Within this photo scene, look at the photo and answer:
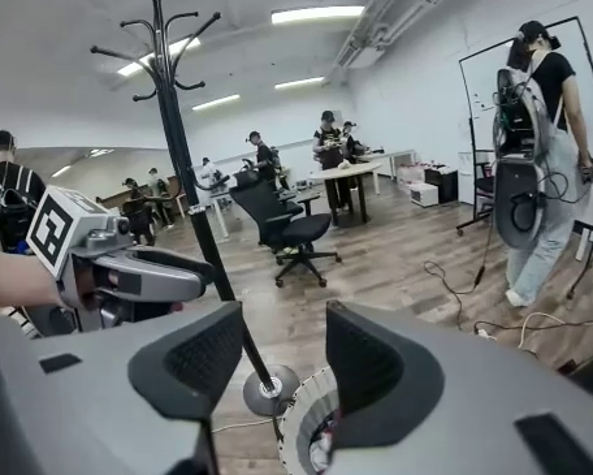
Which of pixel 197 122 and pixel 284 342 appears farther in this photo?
pixel 197 122

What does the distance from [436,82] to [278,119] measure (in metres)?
3.98

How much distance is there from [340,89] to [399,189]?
11.913 feet

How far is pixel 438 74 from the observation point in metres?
2.07

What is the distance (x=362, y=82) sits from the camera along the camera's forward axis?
423.2 centimetres

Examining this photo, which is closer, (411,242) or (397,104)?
(411,242)

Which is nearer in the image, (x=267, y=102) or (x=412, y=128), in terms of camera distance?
(x=412, y=128)

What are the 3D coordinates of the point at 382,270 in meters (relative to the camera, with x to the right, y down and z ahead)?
(0.742, 0.291, 1.658)

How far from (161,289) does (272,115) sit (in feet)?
19.20

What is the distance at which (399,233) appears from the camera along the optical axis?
2155 mm

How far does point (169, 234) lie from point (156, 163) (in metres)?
2.30

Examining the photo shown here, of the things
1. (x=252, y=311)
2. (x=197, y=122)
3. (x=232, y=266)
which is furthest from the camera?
(x=197, y=122)

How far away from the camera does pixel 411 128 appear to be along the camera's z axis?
3220mm

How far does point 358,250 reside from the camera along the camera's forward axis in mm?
2043

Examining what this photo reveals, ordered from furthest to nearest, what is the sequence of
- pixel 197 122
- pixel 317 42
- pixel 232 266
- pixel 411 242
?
pixel 197 122 > pixel 317 42 > pixel 232 266 > pixel 411 242

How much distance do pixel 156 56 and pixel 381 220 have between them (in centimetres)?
274.8

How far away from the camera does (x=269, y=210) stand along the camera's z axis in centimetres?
187.2

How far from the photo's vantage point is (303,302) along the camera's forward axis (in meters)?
1.52

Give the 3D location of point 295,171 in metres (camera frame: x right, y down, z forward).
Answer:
(-0.006, -1.943, 5.594)

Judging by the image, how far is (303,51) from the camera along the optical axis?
3256mm

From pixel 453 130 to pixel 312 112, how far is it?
3.87m

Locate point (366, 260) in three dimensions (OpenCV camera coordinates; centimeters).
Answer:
(65.7, 23.0, 185.1)

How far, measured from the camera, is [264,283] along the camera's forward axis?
186.1 centimetres
